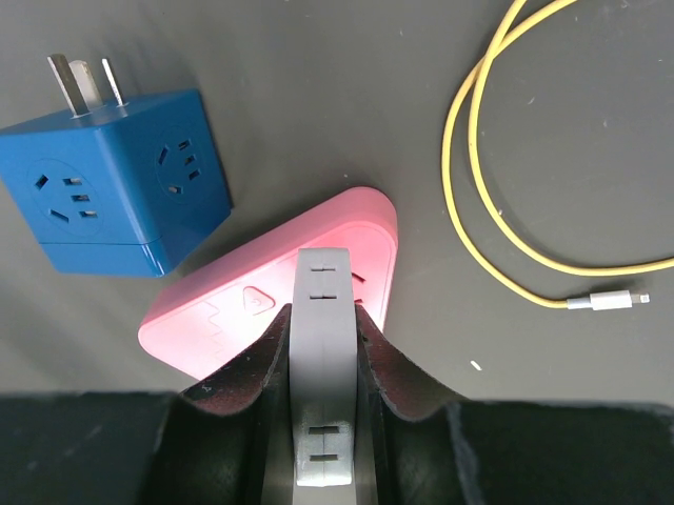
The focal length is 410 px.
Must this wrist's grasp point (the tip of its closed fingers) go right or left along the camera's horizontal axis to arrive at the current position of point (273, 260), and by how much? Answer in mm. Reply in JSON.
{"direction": "left", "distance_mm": 22}

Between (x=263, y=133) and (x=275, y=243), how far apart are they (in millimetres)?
49

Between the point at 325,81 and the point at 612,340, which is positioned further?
the point at 612,340

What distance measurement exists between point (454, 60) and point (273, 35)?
69mm

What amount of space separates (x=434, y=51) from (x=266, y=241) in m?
0.101

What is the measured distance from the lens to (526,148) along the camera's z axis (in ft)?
0.509

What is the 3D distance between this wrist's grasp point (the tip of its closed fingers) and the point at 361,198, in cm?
5.0

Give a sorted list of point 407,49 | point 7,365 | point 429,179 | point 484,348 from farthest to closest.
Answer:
point 7,365 → point 484,348 → point 429,179 → point 407,49

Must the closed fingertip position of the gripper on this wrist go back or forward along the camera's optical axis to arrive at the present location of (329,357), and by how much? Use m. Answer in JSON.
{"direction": "back", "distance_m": 0.054}

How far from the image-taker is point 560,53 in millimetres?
136

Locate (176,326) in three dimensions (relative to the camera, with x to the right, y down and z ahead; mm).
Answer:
(-74, 33, 191)

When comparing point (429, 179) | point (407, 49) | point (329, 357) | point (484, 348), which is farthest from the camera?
point (484, 348)

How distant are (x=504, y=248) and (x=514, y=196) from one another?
0.082 feet

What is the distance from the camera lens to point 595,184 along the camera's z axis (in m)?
0.156

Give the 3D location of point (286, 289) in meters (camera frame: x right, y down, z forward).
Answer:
(-0.021, 0.014, 0.174)

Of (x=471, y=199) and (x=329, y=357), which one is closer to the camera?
(x=329, y=357)

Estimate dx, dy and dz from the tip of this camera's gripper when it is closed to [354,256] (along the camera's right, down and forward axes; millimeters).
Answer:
(11, -20, 13)

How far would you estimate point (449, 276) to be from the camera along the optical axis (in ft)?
0.636

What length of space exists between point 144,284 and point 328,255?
170 millimetres

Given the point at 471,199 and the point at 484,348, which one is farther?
the point at 484,348

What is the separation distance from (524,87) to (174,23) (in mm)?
137

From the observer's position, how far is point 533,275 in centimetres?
18.2

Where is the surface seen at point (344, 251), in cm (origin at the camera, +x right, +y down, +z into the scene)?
(0.3, -0.1, 13.0)

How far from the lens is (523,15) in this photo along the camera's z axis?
13.4 centimetres

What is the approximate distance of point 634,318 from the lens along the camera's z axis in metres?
0.181

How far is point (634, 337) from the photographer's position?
186 mm

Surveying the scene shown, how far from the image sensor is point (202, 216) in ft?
0.585
